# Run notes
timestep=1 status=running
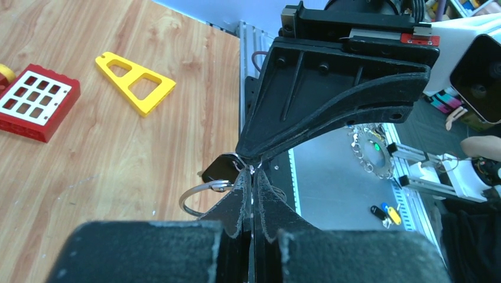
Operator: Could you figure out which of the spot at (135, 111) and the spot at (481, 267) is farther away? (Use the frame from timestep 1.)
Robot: The spot at (481, 267).
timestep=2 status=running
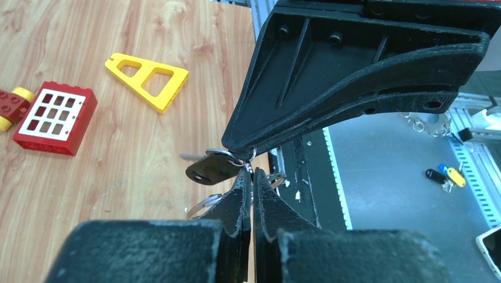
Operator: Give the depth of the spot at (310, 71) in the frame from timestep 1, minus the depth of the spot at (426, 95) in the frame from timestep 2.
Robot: 48 millimetres.
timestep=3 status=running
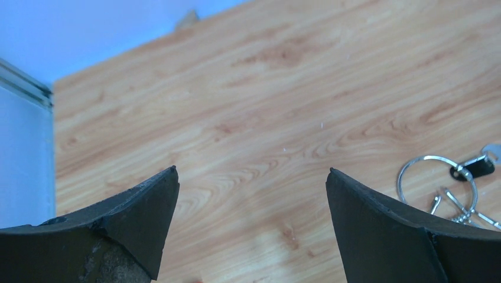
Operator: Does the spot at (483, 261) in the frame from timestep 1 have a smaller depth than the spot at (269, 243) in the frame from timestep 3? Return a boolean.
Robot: False
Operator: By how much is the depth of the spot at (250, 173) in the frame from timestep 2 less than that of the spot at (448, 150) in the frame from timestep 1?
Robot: 2909 millimetres.
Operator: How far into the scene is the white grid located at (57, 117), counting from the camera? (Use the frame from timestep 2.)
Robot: About 346 millimetres.
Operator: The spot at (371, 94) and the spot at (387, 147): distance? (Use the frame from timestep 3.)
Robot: About 85 millimetres.
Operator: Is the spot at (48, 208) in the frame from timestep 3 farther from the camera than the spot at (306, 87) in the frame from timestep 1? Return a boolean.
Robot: True
